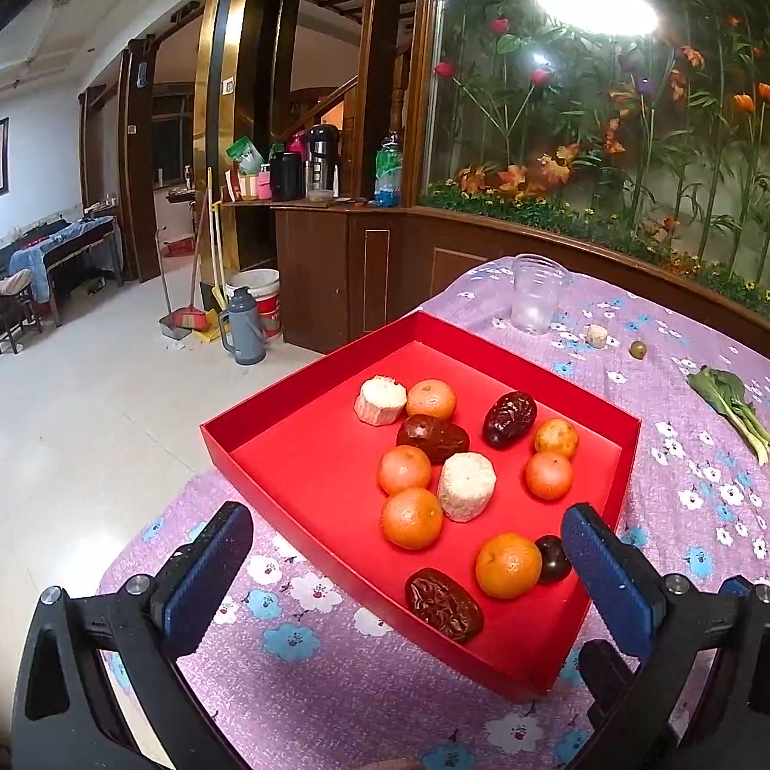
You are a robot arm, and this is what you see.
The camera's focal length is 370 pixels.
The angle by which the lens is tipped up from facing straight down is 54 deg.
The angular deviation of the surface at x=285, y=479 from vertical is 86 deg.
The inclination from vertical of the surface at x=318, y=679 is 90 deg.
